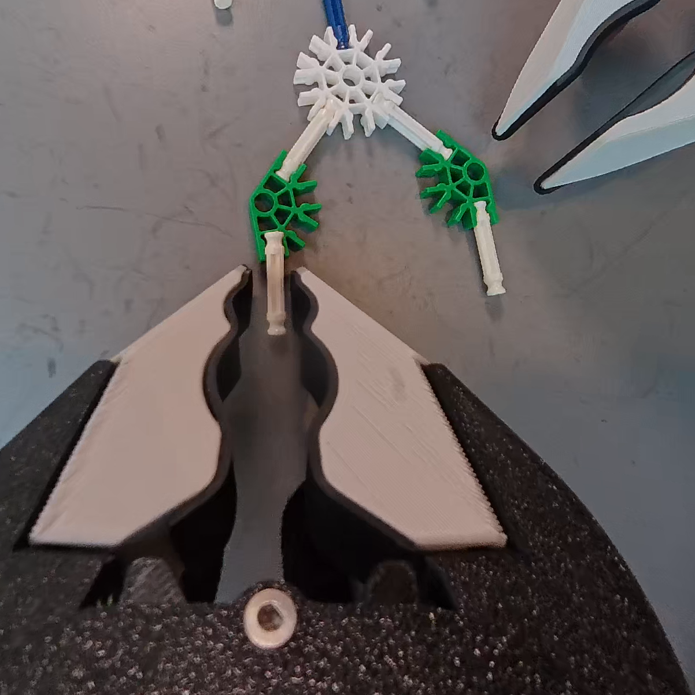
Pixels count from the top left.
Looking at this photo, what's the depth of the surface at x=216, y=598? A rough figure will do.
15 cm.

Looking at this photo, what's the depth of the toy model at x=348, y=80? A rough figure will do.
16 cm.

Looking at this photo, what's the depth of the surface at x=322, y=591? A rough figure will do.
16 cm.

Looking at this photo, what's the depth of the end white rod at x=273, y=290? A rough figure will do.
15 cm.

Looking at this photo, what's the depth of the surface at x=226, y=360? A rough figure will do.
10 cm.

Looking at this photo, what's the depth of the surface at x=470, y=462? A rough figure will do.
8 cm.

